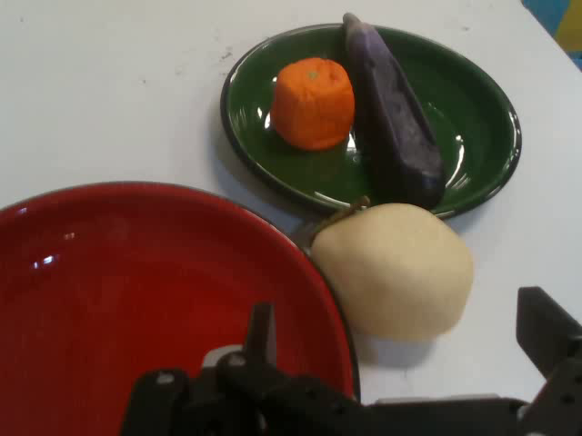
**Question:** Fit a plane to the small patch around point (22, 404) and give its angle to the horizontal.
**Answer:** 1 deg.

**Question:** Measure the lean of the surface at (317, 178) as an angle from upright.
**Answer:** 89 deg.

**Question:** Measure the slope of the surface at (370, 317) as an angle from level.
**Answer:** 75 deg.

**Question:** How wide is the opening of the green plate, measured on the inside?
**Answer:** 21.7 centimetres.

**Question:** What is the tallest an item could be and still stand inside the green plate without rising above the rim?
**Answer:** 3.3 centimetres.

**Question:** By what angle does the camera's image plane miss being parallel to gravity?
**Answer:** 50 deg.

